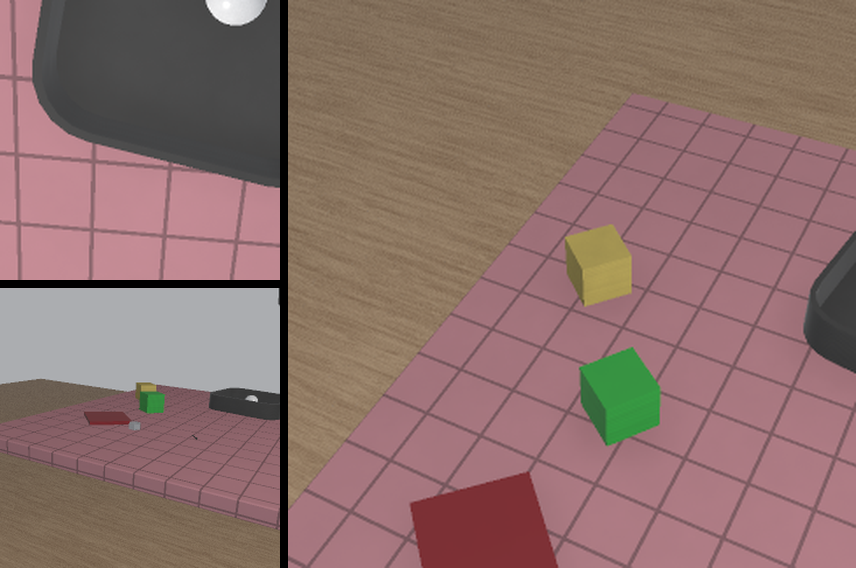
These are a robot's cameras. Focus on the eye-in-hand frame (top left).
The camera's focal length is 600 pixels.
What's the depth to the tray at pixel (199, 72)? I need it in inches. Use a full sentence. The camera is separated from the tray at pixel (199, 72) by 16.8 inches.
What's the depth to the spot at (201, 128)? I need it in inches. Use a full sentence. The camera is separated from the spot at (201, 128) by 17.3 inches.
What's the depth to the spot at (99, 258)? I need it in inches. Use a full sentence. The camera is separated from the spot at (99, 258) by 18.9 inches.
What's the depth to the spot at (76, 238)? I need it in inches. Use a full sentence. The camera is separated from the spot at (76, 238) by 18.8 inches.
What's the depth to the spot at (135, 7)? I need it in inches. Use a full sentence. The camera is separated from the spot at (135, 7) by 16.4 inches.
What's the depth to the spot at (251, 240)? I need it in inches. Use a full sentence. The camera is separated from the spot at (251, 240) by 18.3 inches.
